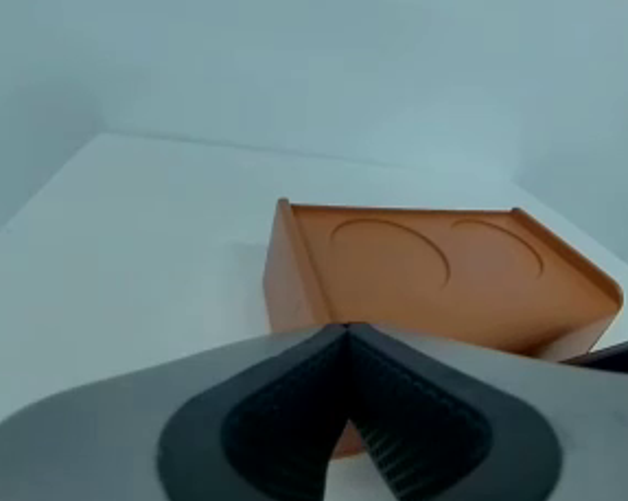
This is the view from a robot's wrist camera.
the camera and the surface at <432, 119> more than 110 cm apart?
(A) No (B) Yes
(A)

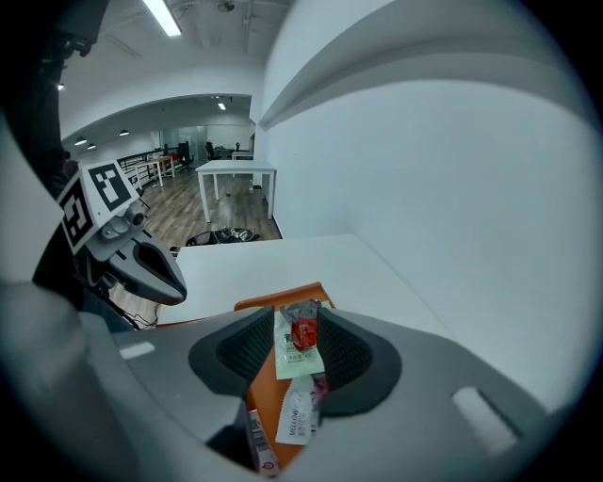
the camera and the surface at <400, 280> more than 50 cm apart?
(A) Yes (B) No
(B)

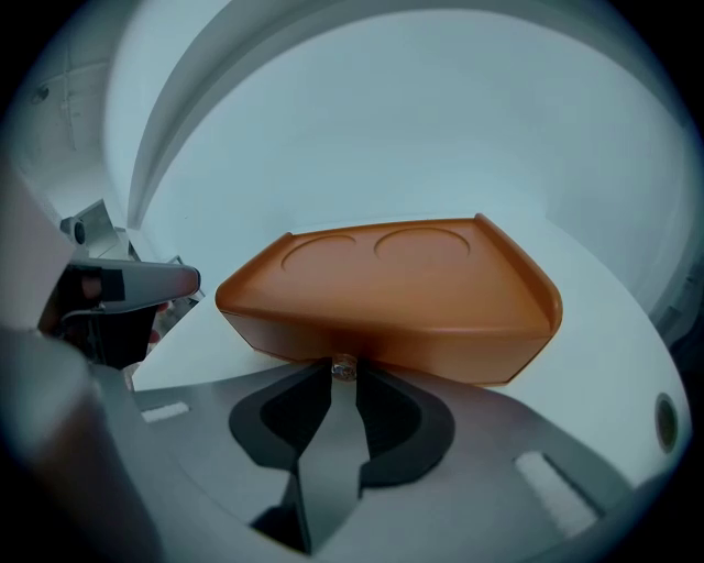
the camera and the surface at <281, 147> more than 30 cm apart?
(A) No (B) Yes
(B)

